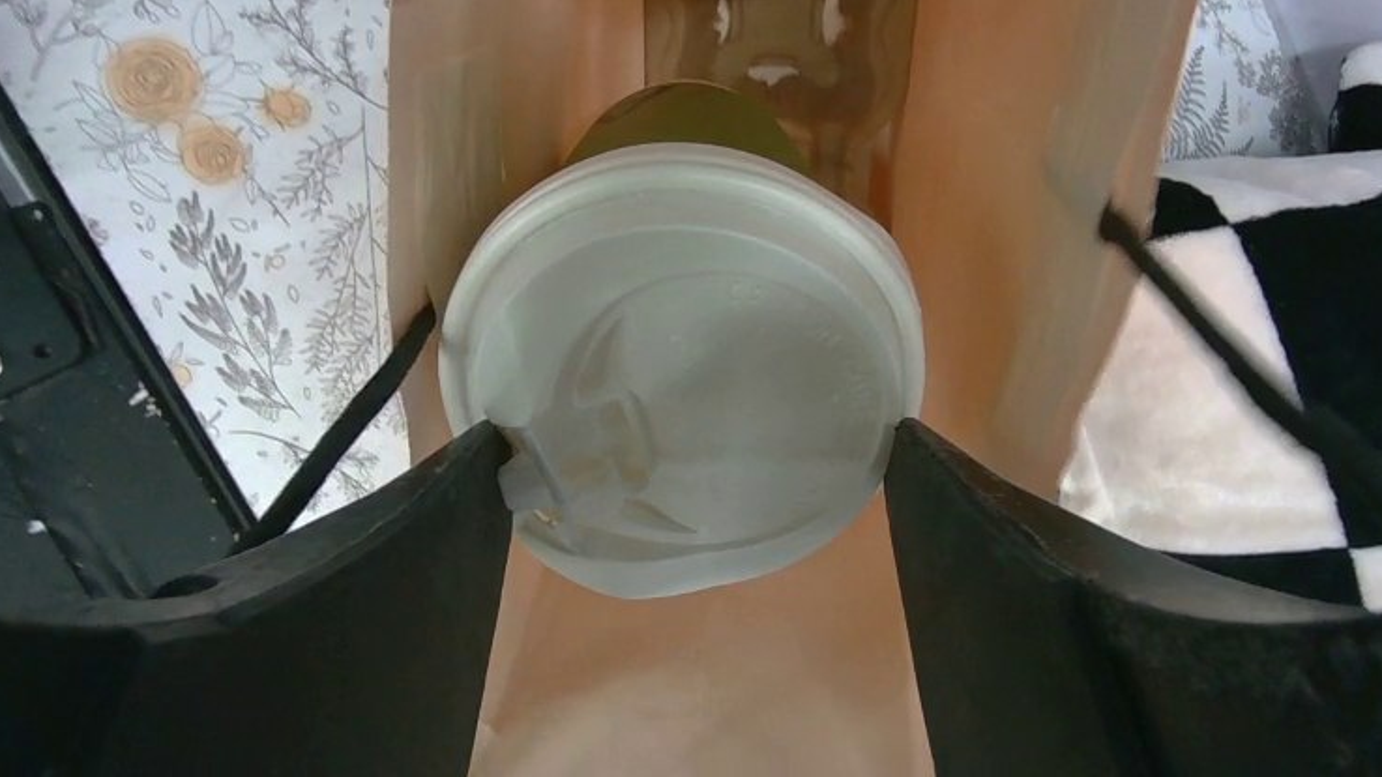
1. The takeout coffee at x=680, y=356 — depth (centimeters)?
13.4
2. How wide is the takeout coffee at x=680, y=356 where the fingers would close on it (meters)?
0.082
